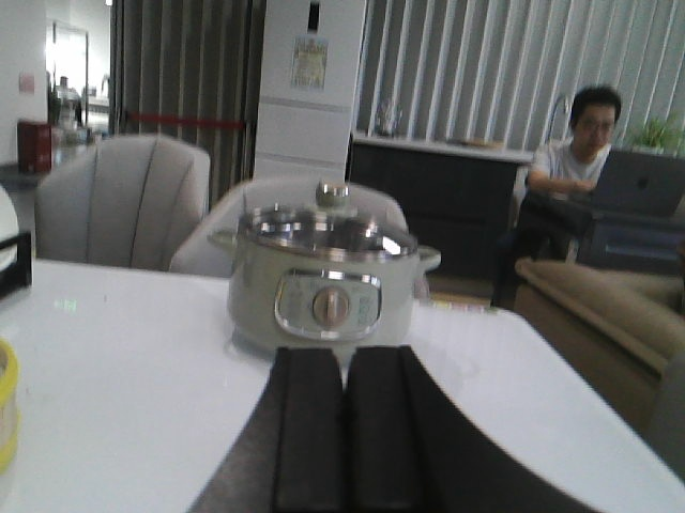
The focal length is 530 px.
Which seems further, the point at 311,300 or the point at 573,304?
the point at 573,304

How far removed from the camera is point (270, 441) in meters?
0.09

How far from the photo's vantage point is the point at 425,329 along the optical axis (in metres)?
0.79

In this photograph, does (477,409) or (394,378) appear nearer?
(394,378)

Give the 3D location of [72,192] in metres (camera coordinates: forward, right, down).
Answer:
(1.457, -0.731, -0.140)

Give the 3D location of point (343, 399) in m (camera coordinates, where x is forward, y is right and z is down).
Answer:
(0.103, 0.001, 0.030)

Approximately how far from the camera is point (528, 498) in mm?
72

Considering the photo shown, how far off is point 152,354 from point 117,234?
1.00m

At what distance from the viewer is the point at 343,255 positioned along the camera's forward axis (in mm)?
592

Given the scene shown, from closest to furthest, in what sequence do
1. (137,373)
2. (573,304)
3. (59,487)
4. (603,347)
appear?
1. (59,487)
2. (137,373)
3. (603,347)
4. (573,304)

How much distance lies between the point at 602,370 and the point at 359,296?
3.210 feet

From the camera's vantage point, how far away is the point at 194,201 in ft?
4.61

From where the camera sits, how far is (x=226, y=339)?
0.68 m

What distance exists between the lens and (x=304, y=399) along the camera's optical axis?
98mm

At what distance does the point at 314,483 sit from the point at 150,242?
150.3 centimetres

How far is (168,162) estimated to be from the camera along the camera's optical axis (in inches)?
58.92

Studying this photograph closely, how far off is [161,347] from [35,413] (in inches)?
6.63

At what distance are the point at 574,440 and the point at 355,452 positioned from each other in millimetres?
539

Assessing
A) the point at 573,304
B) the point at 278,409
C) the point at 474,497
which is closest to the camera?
the point at 474,497

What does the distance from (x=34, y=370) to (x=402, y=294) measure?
16.09 inches

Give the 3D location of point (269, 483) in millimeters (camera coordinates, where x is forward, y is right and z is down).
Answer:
(77, -10, 35)

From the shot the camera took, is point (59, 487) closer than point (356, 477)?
No

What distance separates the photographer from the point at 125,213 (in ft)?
4.96
